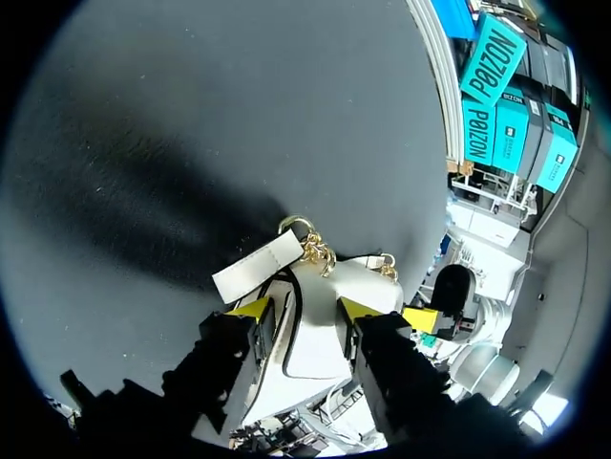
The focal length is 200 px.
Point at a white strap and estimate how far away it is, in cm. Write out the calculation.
Location: (241, 277)
Opposite edges: (251, 254), (266, 280)
Size in pixels = √((266 − 251)² + (280 − 254)²) = 30 px
Physical size ≈ 1.6 cm
Depth = focal length × physical size / size in pixels = 200 × 1.6 / 30 = 10.7 cm
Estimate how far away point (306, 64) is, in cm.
10.2
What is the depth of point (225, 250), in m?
0.113
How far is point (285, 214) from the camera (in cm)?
13.5
